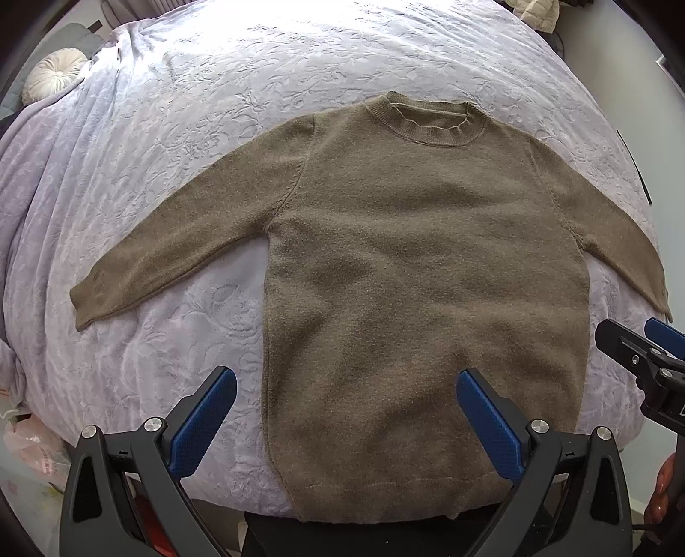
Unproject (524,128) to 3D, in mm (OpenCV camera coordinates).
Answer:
(266, -245, 269)

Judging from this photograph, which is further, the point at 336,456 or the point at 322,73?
the point at 322,73

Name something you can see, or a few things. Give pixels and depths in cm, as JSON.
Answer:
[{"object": "bed", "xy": [214, 107], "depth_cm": 32.4}]

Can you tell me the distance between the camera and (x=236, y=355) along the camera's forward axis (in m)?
0.281

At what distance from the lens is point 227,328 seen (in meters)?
0.285

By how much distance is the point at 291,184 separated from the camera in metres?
0.293

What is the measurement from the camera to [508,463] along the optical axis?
6.1 centimetres

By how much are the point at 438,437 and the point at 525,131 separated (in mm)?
424

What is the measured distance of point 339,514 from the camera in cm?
22.0

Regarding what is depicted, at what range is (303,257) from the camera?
11.01 inches

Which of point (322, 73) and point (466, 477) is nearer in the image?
point (466, 477)

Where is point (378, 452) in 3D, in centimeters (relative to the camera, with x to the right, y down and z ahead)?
(3.4, 15.9, 23.2)

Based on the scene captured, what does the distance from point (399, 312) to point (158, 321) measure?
310 mm

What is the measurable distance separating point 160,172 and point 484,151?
1.572 feet

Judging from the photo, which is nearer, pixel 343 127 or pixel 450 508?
pixel 450 508

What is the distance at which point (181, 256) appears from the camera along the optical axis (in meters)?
0.295

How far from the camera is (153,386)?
28.6 cm

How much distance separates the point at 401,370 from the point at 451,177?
0.227m
